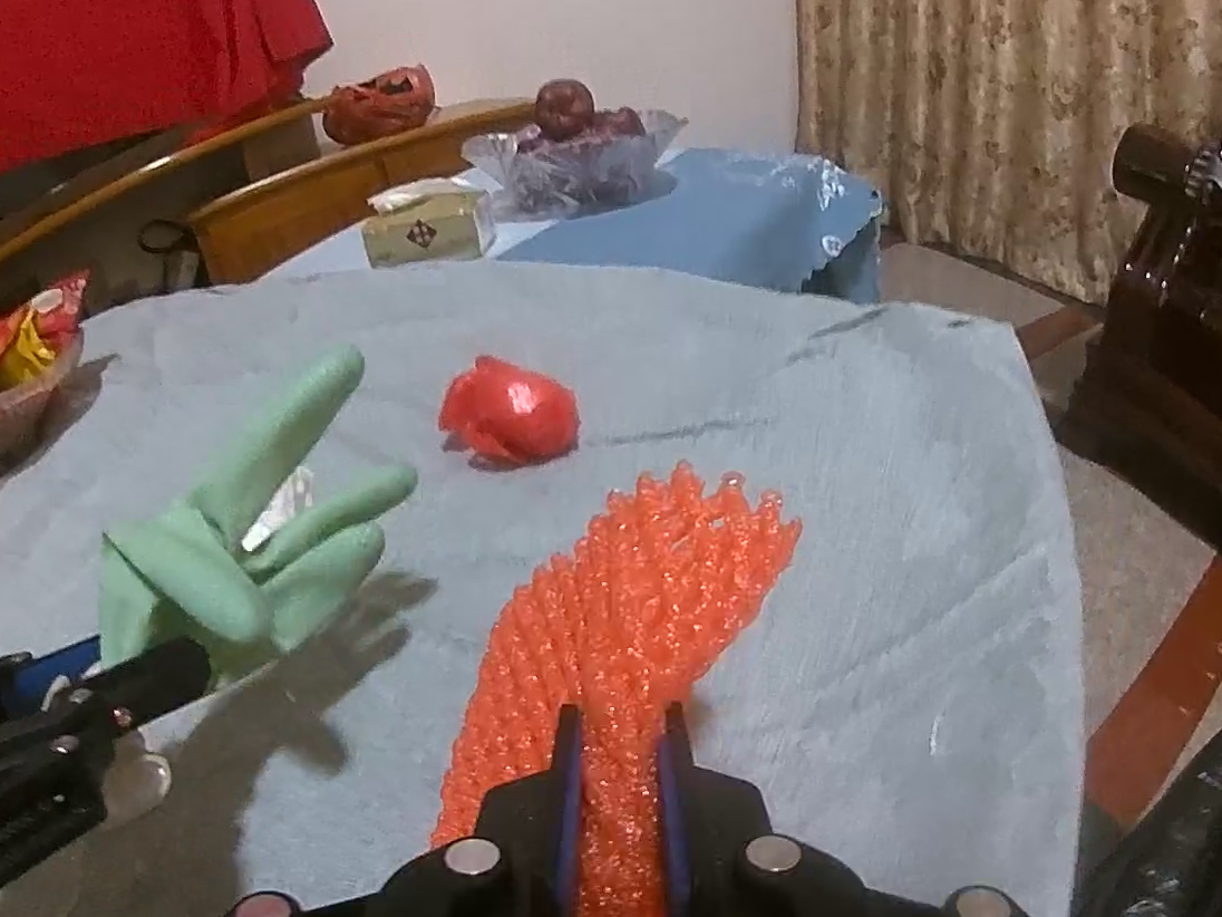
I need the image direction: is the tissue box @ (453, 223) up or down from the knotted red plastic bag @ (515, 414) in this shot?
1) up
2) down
1
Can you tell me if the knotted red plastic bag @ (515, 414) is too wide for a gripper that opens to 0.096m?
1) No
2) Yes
1
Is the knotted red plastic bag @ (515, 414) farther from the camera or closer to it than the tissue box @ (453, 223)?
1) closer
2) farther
1
